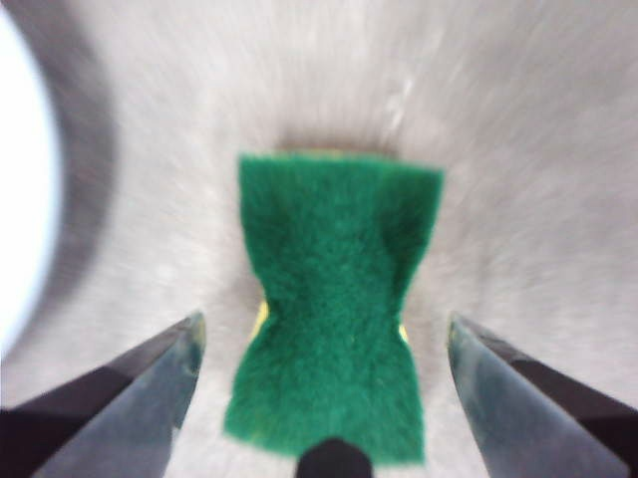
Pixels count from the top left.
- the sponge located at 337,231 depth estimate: 144 mm
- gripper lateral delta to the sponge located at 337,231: Right 4 mm
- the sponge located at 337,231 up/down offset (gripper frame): Up 22 mm
